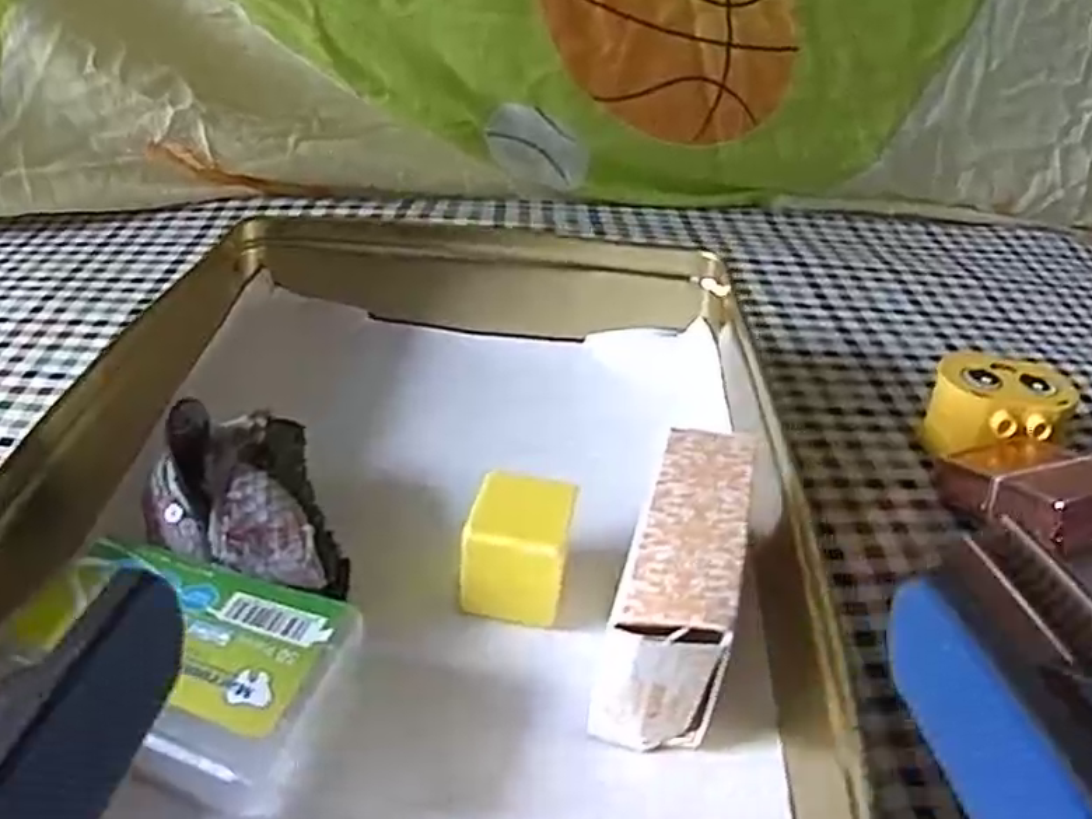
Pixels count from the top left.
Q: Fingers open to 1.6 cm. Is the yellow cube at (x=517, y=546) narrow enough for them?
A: no
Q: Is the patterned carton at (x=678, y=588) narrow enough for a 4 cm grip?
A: yes
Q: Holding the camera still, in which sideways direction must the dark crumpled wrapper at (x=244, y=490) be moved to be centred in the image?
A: right
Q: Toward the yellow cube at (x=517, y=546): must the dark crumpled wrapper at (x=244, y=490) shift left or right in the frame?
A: right
